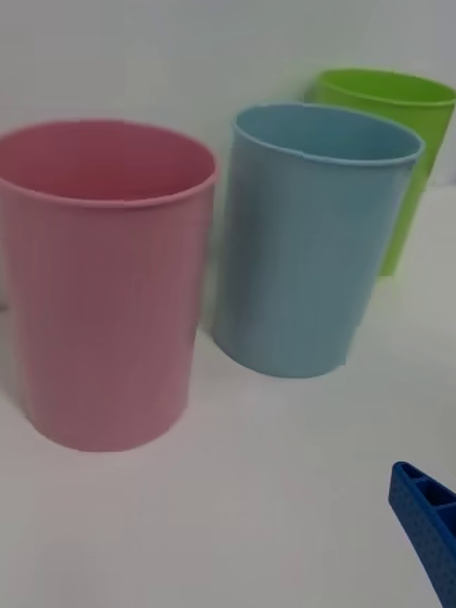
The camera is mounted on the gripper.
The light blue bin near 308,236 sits 46.6 cm from the camera.
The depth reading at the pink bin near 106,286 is 35.3 cm.
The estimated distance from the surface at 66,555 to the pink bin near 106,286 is 19.0 cm.
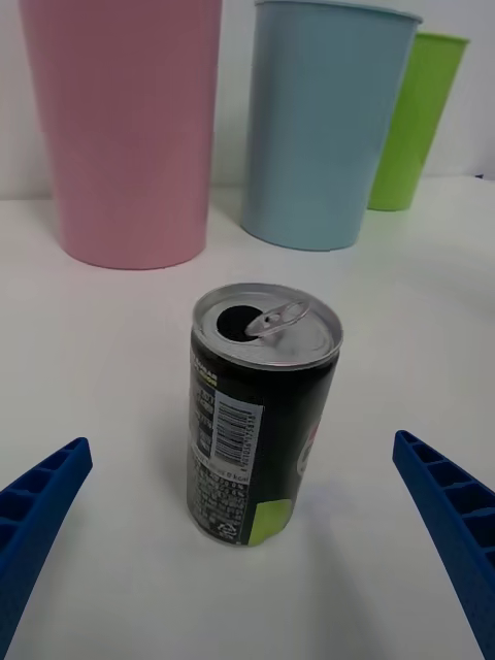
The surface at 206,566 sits 16.8 cm from the camera.
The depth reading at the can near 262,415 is 13.0 cm.
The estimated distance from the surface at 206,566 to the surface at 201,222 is 32.0 cm.
